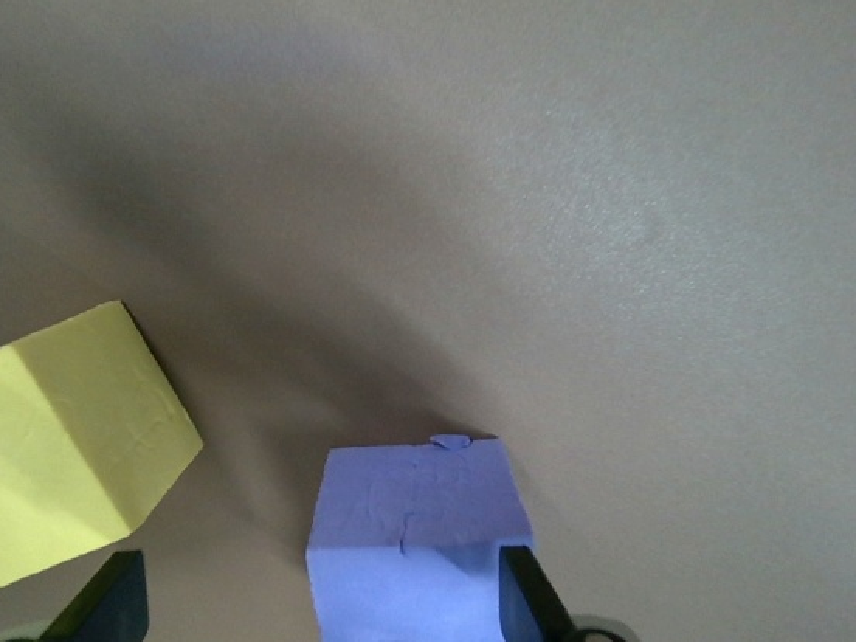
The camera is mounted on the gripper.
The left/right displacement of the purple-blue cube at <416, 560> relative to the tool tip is 2.4 cm to the right.
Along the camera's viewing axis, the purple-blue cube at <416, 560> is 15.2 cm out.
